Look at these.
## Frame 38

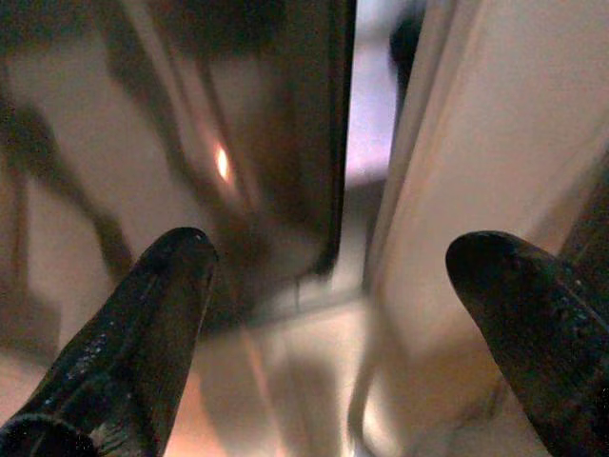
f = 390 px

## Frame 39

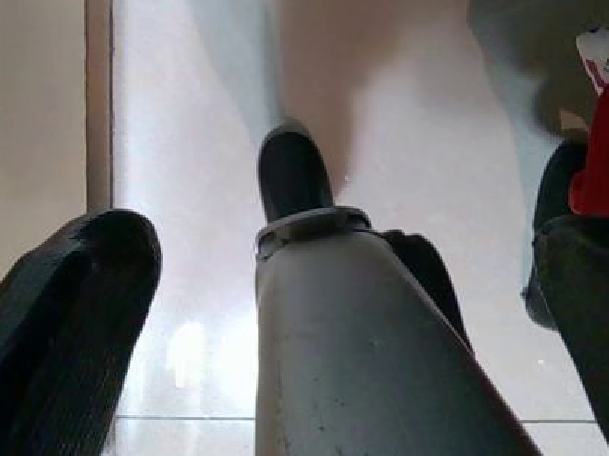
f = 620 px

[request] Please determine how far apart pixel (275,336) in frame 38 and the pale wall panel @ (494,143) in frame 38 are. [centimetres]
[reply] 59.2
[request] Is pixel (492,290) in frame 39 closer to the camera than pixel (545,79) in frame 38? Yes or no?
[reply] No.
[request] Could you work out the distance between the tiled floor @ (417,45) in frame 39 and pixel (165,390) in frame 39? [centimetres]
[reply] 44.3
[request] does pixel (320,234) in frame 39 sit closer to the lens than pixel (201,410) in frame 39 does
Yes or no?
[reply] Yes.
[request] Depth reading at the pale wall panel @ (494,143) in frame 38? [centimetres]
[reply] 30.4
